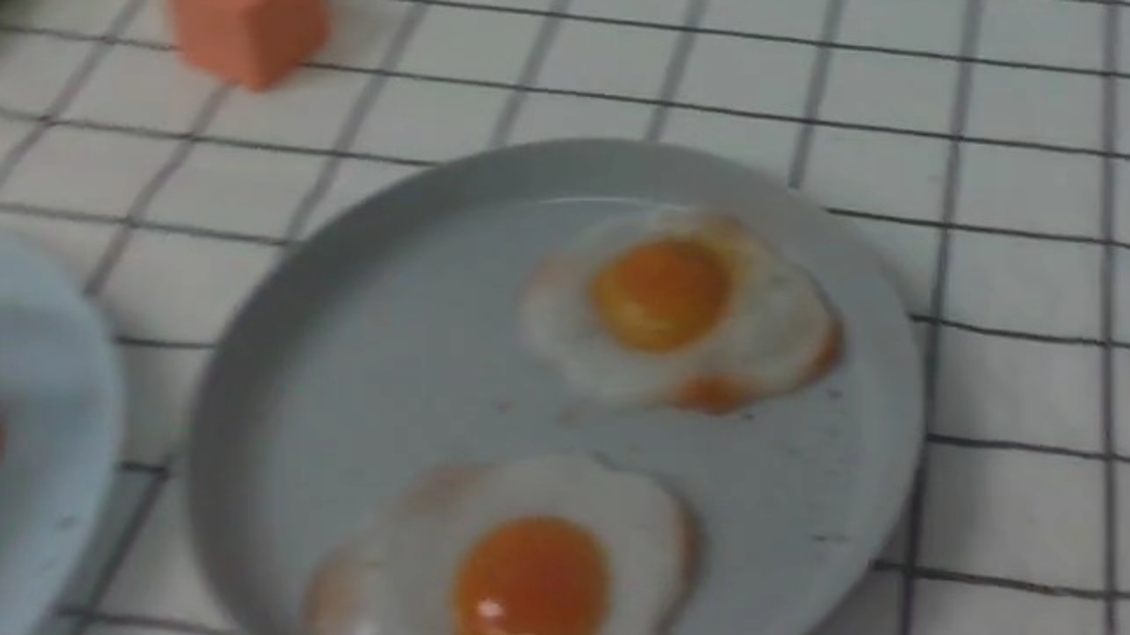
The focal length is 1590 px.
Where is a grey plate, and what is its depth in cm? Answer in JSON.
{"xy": [378, 380], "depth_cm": 43.8}
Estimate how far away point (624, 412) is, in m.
0.428
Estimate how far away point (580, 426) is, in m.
0.425
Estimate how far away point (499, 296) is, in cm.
46.0
